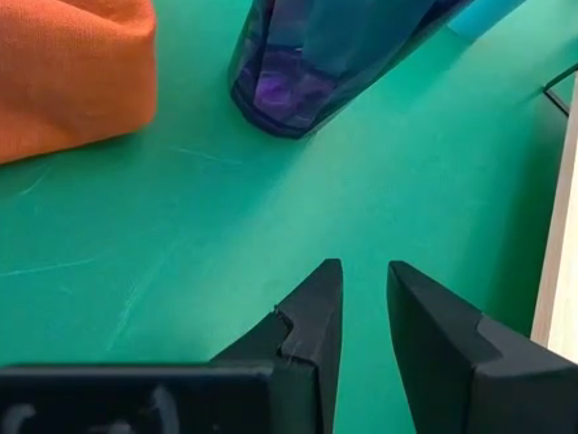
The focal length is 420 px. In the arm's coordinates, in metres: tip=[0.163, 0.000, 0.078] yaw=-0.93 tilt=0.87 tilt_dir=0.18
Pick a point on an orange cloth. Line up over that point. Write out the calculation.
Orange cloth: pixel (14, 63)
Where the gripper would land: (261, 319)
Offset right in the picture ≈ -0.101 m
Offset up in the picture ≈ 0.072 m
Picture right, in the arm's axes = (cos(yaw), sin(yaw)) = (cos(-0.93), sin(-0.93)) = (0.598, -0.802)
Picture up, in the arm's axes = (-sin(yaw), cos(yaw)) = (0.802, 0.598)
Move = offset right * picture right + offset up * picture up = -0.101 * (0.598, -0.802) + 0.072 * (0.802, 0.598) = (-0.003, 0.124) m
Target = tip + move = (0.163, 0.000) + (-0.003, 0.124) = (0.160, 0.124) m
Distance to move = sqrt((-0.003)^2 + 0.124^2) = 0.124 m
Lined up before moving (within 0.02 m)? 0.124 >= 0.02, so no
